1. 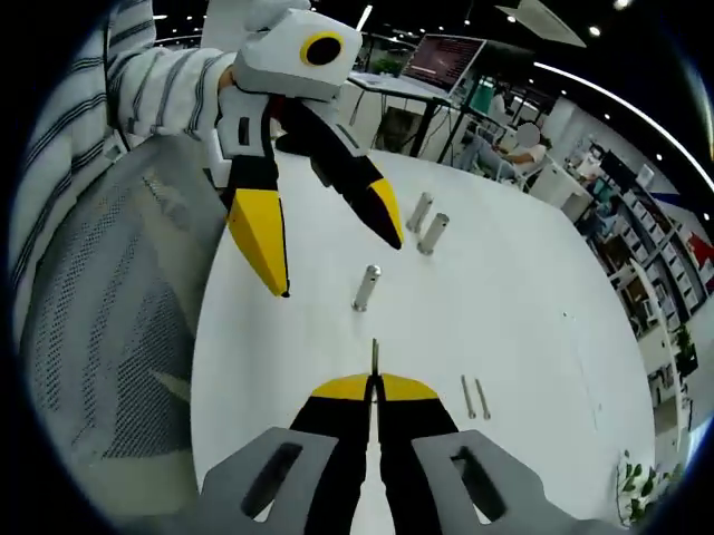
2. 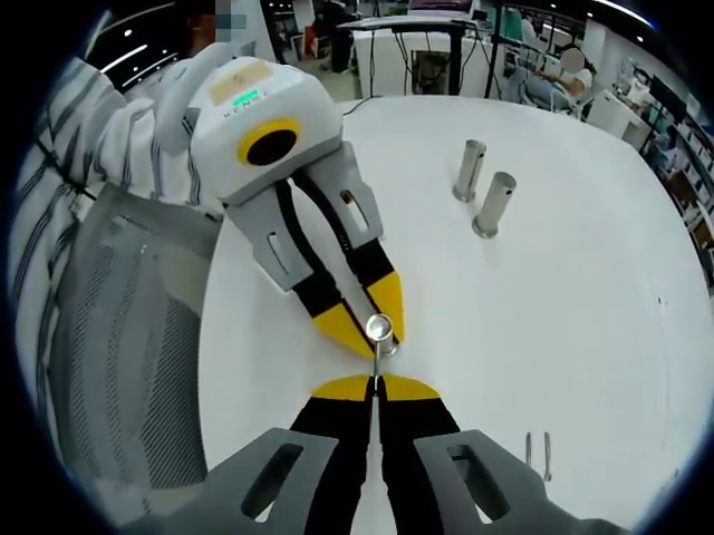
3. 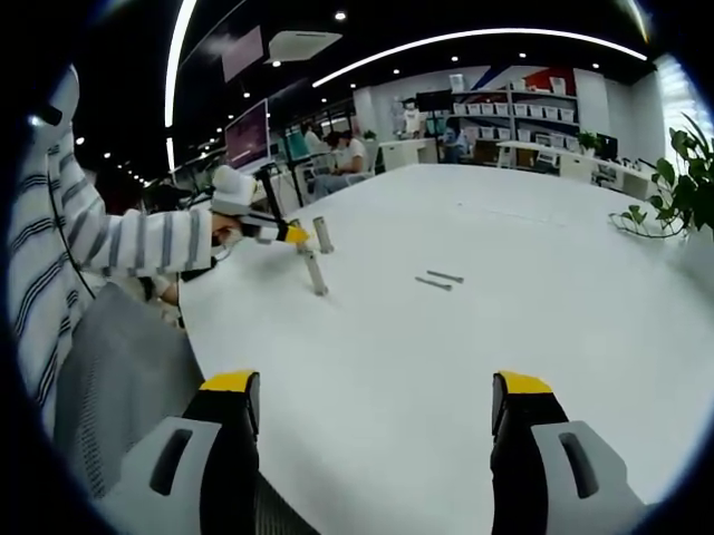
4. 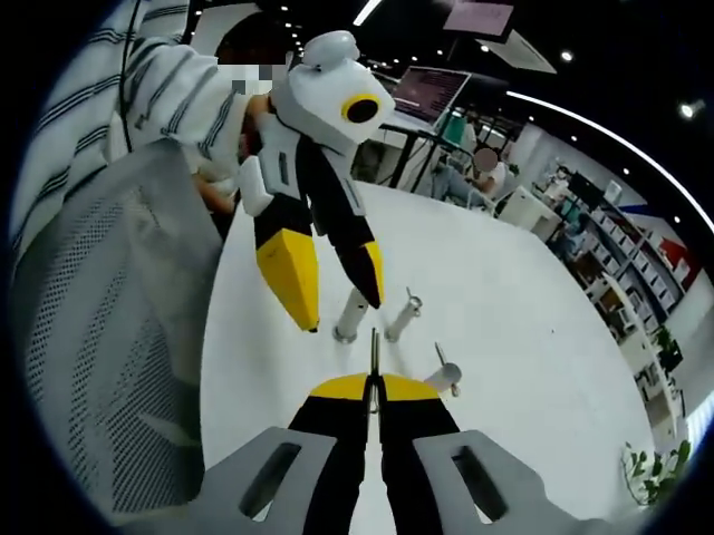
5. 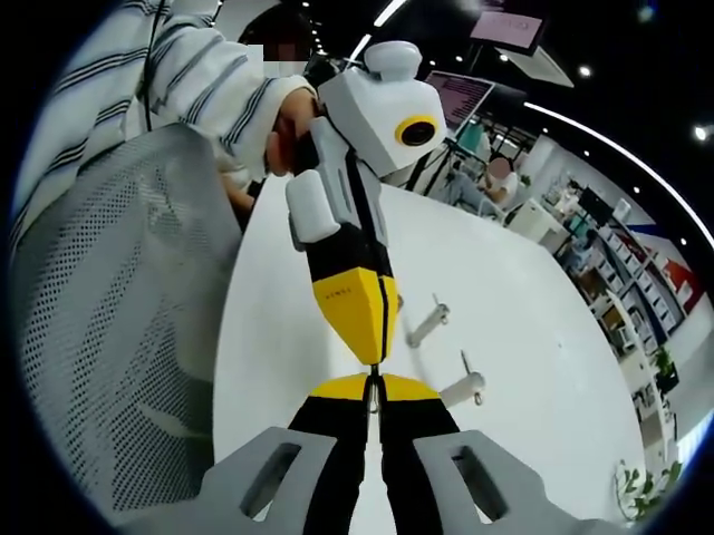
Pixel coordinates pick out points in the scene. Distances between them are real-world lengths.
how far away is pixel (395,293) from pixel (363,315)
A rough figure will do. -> About 44mm.
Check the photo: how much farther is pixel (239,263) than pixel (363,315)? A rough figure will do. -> About 134mm.
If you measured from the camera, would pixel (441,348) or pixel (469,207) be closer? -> Pixel (441,348).
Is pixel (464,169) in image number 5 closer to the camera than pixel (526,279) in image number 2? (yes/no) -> No.
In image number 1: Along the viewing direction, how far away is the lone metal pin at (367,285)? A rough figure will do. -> About 221mm.
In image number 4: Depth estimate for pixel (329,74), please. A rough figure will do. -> About 109mm.
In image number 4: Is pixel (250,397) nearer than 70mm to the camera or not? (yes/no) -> No.
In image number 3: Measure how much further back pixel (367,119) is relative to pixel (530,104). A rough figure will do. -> About 2097mm.
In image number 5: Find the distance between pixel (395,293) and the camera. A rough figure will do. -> About 144mm.
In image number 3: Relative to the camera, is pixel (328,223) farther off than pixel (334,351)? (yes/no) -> Yes.
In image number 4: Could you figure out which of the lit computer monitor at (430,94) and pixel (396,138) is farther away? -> Pixel (396,138).
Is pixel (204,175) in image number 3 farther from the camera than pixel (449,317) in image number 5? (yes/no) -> Yes.
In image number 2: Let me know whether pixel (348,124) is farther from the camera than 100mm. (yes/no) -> Yes.
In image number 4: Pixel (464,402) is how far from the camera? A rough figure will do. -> About 218mm.
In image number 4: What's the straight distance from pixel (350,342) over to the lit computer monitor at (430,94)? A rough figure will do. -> About 768mm.
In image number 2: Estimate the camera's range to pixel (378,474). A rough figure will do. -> About 123mm.
